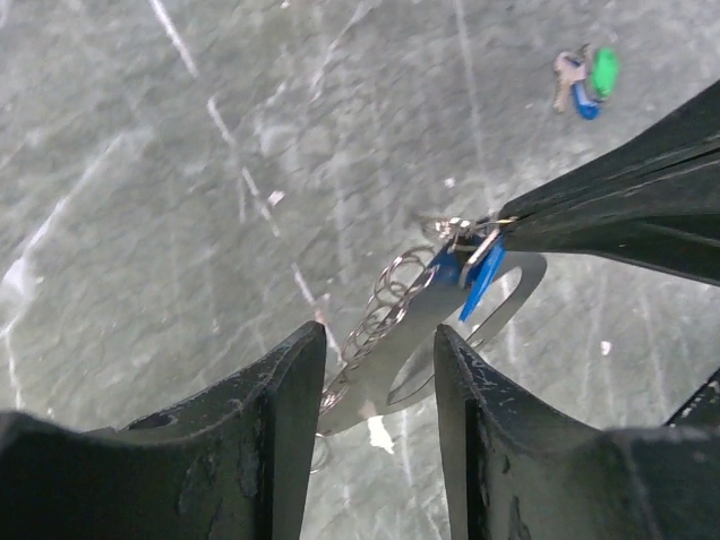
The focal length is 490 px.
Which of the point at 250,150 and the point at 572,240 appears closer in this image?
the point at 572,240

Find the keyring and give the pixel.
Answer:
(414, 320)

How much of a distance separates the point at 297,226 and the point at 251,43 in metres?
0.109

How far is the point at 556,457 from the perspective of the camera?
4.0 centimetres

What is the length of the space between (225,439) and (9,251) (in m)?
0.207

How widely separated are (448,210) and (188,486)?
26.9cm

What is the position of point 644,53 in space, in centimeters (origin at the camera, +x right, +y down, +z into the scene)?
(24.9, -18.9, 40.6)

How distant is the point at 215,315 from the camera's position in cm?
24.7

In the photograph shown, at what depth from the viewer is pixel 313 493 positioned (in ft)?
0.806

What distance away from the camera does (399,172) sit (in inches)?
11.75

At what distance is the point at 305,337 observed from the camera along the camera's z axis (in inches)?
5.04

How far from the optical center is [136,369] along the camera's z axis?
0.759 feet

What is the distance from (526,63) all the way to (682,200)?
28.4 centimetres

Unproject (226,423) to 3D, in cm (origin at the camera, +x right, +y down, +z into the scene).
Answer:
(-2.0, 2.3, 7.5)

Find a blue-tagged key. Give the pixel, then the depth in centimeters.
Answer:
(480, 274), 16.2 centimeters

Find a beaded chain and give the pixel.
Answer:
[378,316]

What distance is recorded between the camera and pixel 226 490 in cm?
6.5

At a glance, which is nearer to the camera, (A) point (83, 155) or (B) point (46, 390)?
(B) point (46, 390)

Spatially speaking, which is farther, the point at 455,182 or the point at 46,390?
the point at 455,182

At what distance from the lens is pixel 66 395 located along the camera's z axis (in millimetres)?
220
